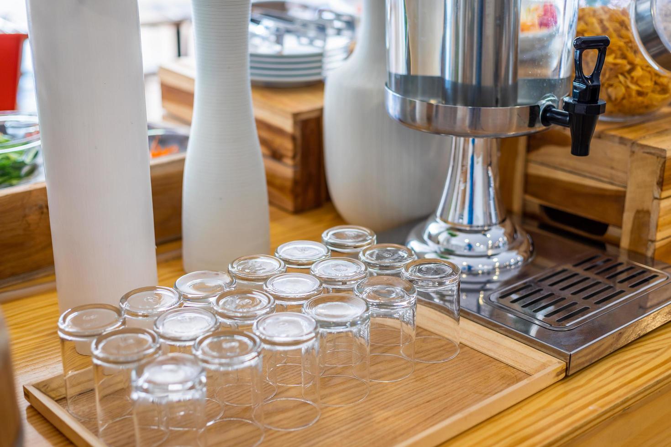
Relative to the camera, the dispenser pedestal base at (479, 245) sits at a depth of 1.41 m.
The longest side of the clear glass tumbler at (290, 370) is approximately 0.12 m.
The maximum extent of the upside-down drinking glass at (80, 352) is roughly 0.11 m.
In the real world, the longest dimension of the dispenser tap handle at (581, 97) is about 0.13 m.
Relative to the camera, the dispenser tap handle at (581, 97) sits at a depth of 1.23 m.
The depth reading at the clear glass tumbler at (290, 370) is 1.23 m.
